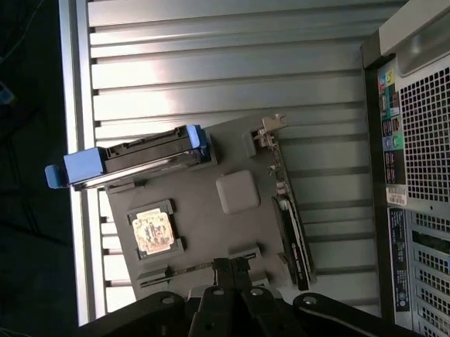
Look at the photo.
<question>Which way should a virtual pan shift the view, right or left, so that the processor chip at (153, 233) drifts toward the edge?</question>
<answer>right</answer>
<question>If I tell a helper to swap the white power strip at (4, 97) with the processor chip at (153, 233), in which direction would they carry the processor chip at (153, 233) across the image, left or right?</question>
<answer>left</answer>
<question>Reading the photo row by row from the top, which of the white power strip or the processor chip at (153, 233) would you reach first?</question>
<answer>the white power strip</answer>
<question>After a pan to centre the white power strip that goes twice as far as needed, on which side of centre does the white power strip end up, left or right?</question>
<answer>right</answer>
